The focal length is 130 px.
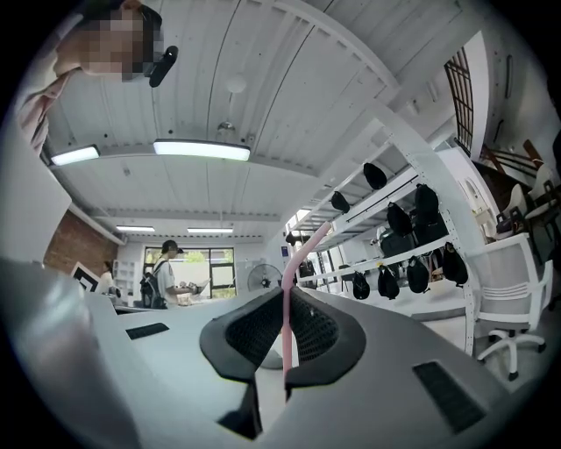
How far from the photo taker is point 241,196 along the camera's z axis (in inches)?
113.40

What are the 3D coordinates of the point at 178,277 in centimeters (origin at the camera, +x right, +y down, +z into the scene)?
(-374.3, 192.9, 373.4)

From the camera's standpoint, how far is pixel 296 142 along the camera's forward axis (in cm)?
188.4

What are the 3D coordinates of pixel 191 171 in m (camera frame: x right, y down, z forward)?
(-1.629, -0.902, 1.953)

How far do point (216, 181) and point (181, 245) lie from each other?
11.596ft

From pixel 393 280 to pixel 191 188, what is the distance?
3307 mm

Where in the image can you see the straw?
(300, 252)

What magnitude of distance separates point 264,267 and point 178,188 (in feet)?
8.220

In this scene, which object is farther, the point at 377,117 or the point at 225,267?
the point at 225,267

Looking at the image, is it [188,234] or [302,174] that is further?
[188,234]

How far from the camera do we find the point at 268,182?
262.2cm

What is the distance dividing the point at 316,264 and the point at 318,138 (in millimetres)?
5868

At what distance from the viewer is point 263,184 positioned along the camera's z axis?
2.643 meters

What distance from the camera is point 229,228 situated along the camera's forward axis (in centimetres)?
348.4

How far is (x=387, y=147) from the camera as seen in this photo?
85.5 centimetres

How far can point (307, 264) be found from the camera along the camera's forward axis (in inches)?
215.53

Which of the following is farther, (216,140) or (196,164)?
(196,164)

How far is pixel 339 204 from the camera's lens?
127.3cm
